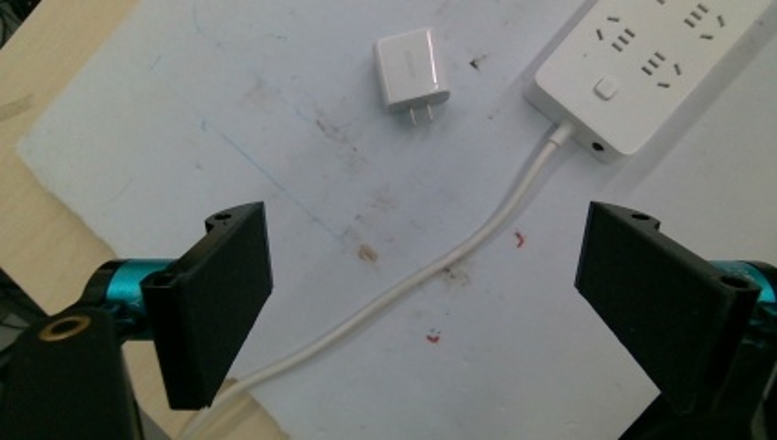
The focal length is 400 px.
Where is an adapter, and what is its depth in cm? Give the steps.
Position in the image: (413, 70)
Edge pixels: (399, 34), (418, 106)
Apparent size = sqrt((418 - 399)^2 + (106 - 34)^2) = 74 px
True size: about 5.3 cm
Distance from the camera = focal length * true size / apparent size = 400 * 5.3 / 74 = 28.6 cm
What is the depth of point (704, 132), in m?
0.286
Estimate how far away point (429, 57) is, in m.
0.279
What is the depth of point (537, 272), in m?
0.291
